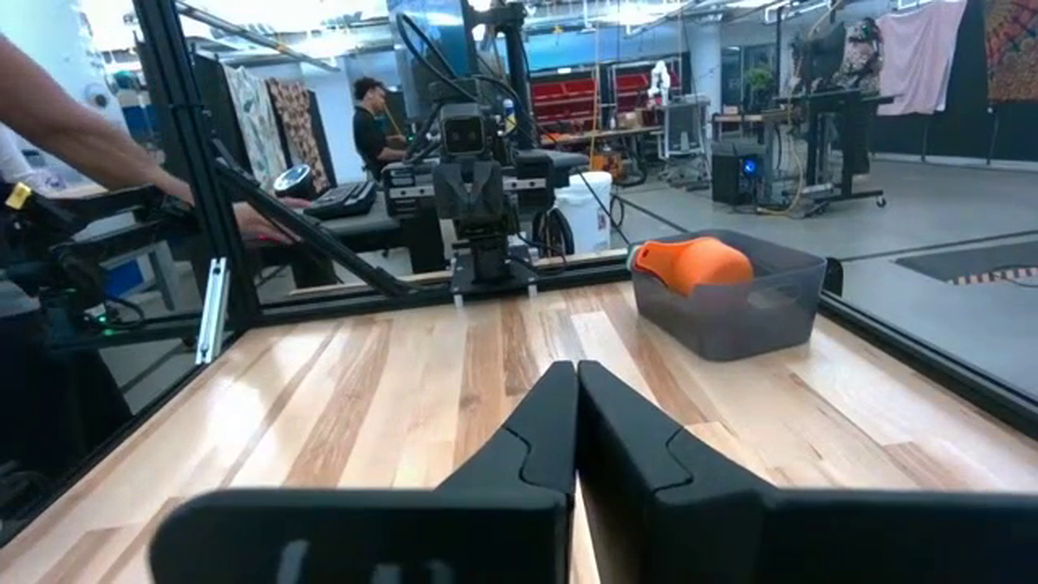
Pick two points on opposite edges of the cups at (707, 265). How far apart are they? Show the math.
Physical size ~ 12.0 cm
Edges: (638, 270), (750, 262)
Size in the image = sqrt((750 - 638)**2 + (270 - 262)**2) = 112 px
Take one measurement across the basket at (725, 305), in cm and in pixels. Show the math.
Physical size ~ 19.8 cm
Edges: (633, 273), (812, 318)
Size in the image = sqrt((812 - 633)**2 + (318 - 273)**2) = 185 px
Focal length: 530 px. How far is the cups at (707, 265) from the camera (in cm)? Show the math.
Distance from the camera = focal length * physical size / size in the image = 530 * 12.0 / 112 = 56.8 cm
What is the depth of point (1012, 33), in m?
3.99
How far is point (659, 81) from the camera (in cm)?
490.4
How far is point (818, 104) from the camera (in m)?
4.53
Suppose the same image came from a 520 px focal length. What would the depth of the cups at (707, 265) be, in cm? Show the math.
Distance from the camera = focal length * physical size / size in the image = 520 * 12.0 / 112 = 55.7 cm
